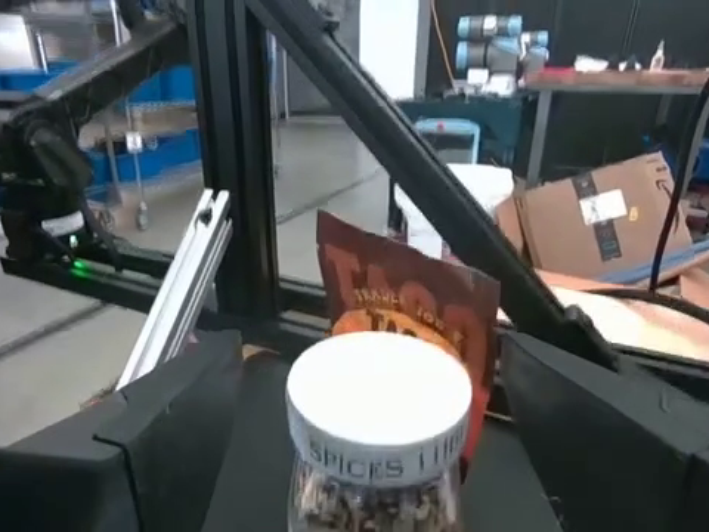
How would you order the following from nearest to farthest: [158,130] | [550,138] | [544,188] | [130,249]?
[130,249] < [544,188] < [550,138] < [158,130]

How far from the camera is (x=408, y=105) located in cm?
233.8

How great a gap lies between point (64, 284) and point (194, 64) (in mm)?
253

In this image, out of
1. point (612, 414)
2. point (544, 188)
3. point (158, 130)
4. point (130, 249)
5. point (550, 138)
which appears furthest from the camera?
point (158, 130)

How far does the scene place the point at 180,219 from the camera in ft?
11.01

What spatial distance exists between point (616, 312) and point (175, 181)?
3.80m

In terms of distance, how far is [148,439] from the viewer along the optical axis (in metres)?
0.06

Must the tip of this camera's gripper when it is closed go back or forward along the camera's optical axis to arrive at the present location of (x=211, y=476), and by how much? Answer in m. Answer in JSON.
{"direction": "back", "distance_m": 0.024}

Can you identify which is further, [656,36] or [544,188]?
[656,36]

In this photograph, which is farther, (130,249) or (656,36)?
(656,36)

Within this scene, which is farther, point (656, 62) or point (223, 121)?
point (656, 62)

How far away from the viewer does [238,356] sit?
0.10 metres

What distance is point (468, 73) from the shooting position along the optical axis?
220.6 cm

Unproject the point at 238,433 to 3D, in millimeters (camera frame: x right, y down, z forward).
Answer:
(-61, 87, 245)

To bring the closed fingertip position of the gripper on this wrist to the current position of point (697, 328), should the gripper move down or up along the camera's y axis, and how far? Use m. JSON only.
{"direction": "down", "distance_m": 0.027}

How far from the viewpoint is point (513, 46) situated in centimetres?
209.2

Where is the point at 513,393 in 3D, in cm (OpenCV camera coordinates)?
(3.3, 2.6, 10.0)

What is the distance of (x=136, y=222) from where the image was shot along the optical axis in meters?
3.25

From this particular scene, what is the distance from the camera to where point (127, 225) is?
3.19 metres

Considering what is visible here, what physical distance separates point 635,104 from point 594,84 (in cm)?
85.2

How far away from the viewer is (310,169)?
430.1 centimetres

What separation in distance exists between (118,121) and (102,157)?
10.57 inches

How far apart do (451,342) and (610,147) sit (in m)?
3.06

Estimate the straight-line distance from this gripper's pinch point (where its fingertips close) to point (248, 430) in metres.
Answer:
0.17

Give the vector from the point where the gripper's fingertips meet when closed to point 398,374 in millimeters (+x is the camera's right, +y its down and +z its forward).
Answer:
(6, 8, 10)

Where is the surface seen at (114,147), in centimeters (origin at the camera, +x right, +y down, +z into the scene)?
(-163.3, -80.7, 315.7)
